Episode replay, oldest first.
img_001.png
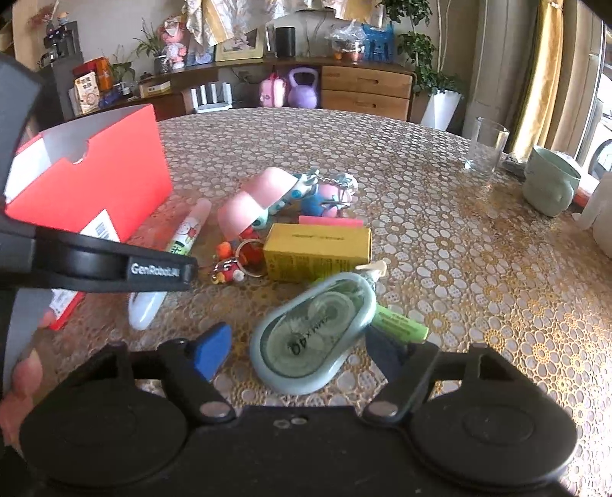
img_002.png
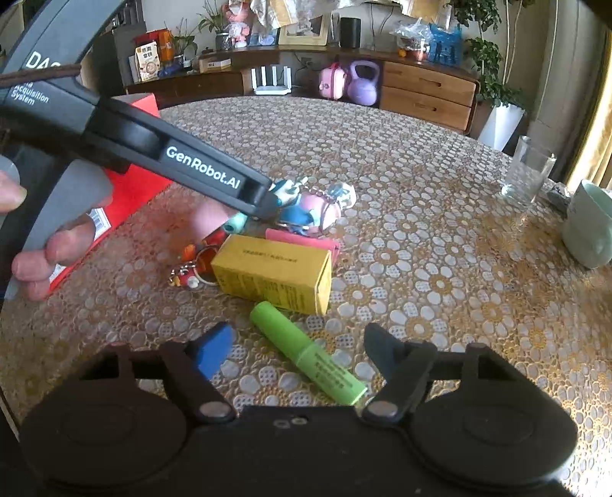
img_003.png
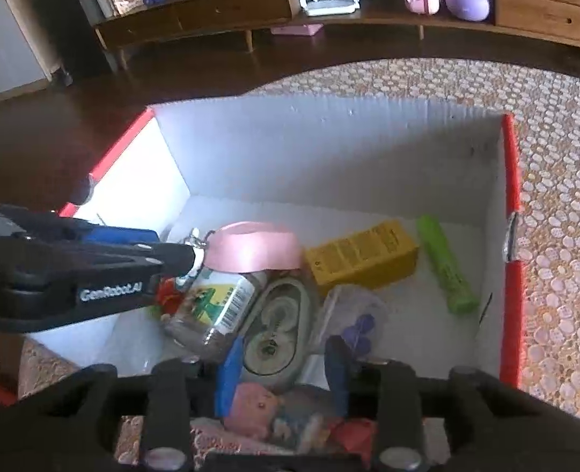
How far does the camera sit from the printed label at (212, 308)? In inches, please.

9.6

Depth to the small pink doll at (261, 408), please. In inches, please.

8.7

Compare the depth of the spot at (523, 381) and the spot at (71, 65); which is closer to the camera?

spot at (523, 381)

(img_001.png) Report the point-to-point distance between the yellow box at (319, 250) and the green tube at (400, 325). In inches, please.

2.7

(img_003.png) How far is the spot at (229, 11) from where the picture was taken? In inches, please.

61.8

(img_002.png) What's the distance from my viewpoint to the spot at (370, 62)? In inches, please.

47.6

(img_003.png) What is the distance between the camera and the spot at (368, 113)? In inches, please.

9.9

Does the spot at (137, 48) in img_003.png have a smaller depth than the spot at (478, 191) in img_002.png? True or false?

False.

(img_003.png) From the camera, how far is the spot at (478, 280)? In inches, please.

10.0

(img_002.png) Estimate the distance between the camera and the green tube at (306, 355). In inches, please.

5.7

